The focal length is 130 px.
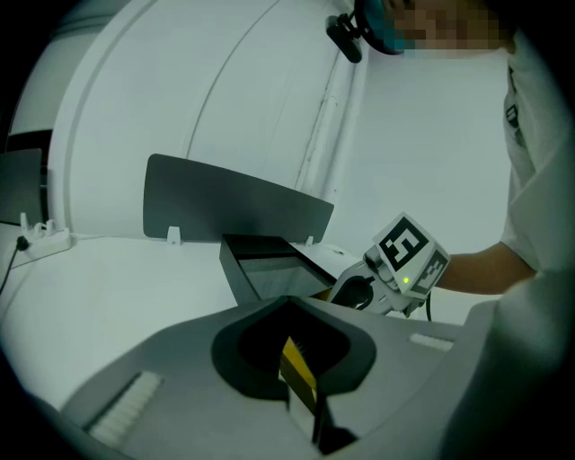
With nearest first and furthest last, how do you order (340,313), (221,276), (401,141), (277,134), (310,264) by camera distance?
1. (340,313)
2. (221,276)
3. (310,264)
4. (277,134)
5. (401,141)

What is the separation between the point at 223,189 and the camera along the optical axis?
0.379m

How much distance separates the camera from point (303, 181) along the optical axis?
650 millimetres

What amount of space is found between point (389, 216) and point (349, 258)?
1.182 ft

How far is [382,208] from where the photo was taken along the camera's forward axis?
73.6cm

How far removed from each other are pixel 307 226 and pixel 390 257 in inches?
20.77

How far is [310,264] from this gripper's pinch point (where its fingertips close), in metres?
0.262

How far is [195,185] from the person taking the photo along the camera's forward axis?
329 millimetres

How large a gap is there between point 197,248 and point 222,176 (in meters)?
0.233

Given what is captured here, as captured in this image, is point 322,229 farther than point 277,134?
Yes

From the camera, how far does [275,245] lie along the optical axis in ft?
1.281

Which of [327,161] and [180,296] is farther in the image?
[327,161]

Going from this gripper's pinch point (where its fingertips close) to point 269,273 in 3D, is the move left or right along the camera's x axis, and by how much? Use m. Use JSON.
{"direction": "left", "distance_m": 0.048}

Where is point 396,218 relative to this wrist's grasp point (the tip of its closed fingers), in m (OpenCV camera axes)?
(0.138, -0.068, 0.043)

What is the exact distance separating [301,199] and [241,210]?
0.261 meters

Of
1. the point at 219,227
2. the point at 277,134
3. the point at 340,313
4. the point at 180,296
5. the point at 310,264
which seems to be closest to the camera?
the point at 340,313

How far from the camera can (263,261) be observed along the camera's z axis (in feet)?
1.033

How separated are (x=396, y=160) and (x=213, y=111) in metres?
1.002

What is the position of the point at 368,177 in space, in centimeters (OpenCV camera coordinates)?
(53.8, -34.9, 79.2)

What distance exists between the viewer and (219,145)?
422mm

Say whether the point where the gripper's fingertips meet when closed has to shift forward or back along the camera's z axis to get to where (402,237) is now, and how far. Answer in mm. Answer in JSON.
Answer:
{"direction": "forward", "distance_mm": 26}

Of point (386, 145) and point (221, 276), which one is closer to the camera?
point (221, 276)

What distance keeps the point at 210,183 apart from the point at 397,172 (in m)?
0.979

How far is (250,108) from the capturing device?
0.421m

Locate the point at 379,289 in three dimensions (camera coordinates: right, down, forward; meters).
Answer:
(0.129, 0.085, 0.160)

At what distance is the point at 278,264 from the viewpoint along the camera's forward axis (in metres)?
0.325

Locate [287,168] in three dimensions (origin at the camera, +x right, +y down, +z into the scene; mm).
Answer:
(-4, -298, 624)
